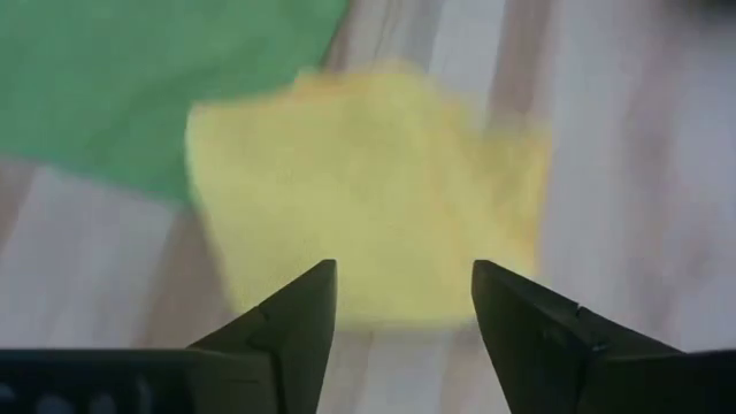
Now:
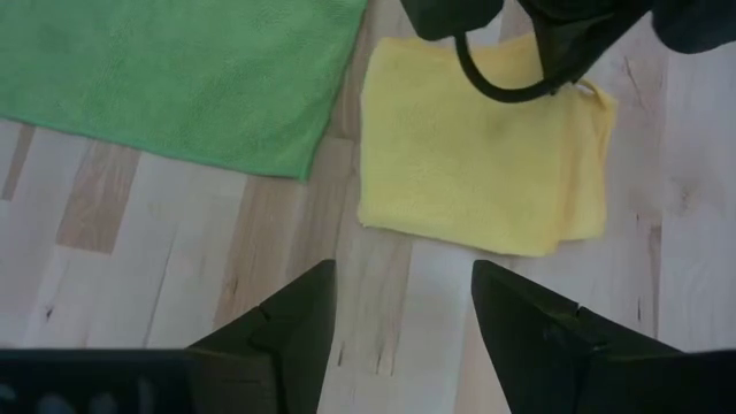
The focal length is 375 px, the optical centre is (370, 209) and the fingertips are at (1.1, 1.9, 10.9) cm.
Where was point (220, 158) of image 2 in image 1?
[141, 181]
